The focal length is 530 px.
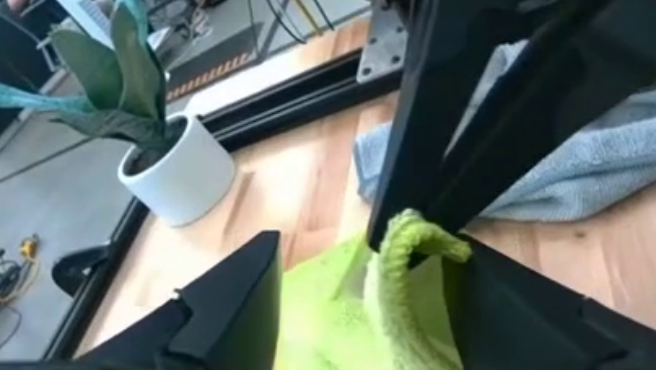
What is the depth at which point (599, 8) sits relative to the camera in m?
0.091

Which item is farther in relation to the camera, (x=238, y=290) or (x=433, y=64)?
(x=433, y=64)

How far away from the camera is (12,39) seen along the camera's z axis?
14.609 feet

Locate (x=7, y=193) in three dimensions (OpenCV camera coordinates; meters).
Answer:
(-2.414, 0.061, 3.880)

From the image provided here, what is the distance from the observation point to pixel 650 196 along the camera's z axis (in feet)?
0.955

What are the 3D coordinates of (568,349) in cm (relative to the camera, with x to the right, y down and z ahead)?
(2.8, 1.9, 6.4)

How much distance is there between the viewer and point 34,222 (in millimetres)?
3182

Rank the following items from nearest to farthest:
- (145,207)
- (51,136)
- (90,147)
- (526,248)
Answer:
(526,248)
(145,207)
(90,147)
(51,136)

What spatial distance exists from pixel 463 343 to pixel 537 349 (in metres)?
0.025

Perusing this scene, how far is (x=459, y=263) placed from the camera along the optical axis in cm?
10.1

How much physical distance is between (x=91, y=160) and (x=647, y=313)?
355.2 centimetres

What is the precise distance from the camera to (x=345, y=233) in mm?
402

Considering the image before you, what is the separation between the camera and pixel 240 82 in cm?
69.2

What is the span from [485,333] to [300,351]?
10.56 inches

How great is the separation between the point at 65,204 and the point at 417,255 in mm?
3405

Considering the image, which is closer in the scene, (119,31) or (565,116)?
(565,116)

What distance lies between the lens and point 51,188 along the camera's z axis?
342.9cm

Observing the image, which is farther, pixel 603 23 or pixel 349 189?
pixel 349 189

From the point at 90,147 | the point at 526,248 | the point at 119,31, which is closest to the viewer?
the point at 526,248

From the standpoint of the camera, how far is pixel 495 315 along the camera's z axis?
8.2 cm

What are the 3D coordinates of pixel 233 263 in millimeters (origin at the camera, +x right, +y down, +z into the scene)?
(-16, 13, 89)

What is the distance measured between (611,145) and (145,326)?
297mm

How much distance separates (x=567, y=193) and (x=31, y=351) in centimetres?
247.3
